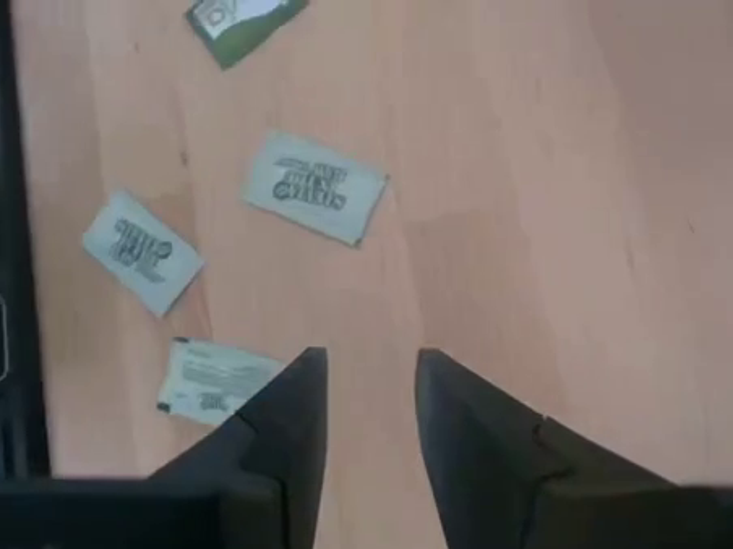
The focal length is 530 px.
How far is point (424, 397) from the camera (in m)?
0.100
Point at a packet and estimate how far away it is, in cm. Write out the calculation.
Location: (312, 185)
Opposite edges: (297, 224), (330, 148)
Apparent span = √((330 − 297)² + (224 − 148)²) = 83 px
Actual span ≈ 3.7 cm
Depth = focal length × actual span / apparent span = 530 × 3.7 / 83 = 23.6 cm
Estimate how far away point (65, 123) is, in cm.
27.4
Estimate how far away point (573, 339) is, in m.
0.205
